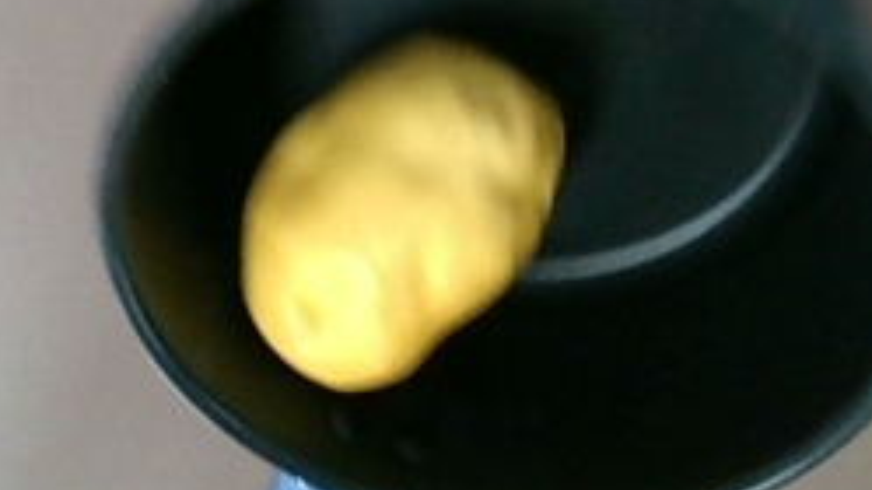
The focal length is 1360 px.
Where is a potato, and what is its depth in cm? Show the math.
Pixel: (407, 215)
Edges: (264, 341), (526, 78)
Apparent span = √((526 - 264)² + (341 - 78)²) = 371 px
Real span ≈ 8.7 cm
Distance from the camera = focal length × real span / apparent span = 1360 × 8.7 / 371 = 31.9 cm
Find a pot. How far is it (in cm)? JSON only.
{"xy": [712, 355], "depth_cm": 33.6}
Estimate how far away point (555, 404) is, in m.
0.347
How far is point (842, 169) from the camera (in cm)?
31.3
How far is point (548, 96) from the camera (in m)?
0.351
